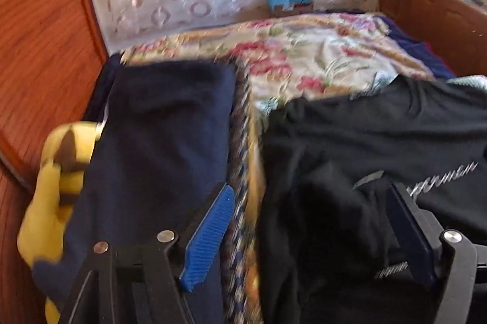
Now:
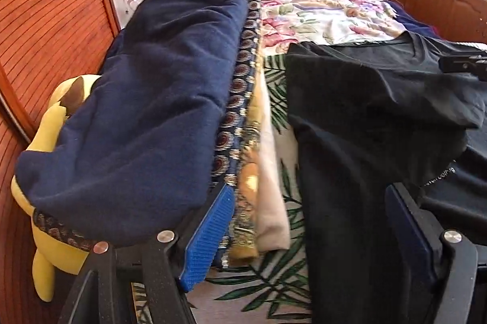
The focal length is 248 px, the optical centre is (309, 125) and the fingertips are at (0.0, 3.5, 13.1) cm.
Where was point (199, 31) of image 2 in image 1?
[186, 123]
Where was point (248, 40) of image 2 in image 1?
[238, 126]
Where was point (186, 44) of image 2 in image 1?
[174, 137]
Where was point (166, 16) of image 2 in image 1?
[150, 95]
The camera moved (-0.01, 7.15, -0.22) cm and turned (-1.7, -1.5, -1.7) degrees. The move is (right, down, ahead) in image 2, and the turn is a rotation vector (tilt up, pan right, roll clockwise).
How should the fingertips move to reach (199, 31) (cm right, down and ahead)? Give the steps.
Same point in image 1: (186, 123)
Lens distortion: too large to triangulate
Depth by eye ~ 18.2 cm
Right of the camera ~ -9.2 cm
Down from the camera ~ -7.9 cm
From the fingertips = (right, down, depth) - fingertips = (-9.2, -7.9, 18.2) - (0.0, 3.5, 13.1) = (-9.2, -11.4, 5.1) cm
Between the fingers? no
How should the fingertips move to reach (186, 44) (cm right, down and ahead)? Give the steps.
Same point in image 1: (174, 137)
Lens distortion: too large to triangulate
Depth by eye ~ 17.1 cm
Right of the camera ~ -9.7 cm
Down from the camera ~ -6.4 cm
From the fingertips = (right, down, depth) - fingertips = (-9.7, -6.4, 17.1) - (0.0, 3.5, 13.1) = (-9.7, -9.9, 4.0) cm
Between the fingers? no
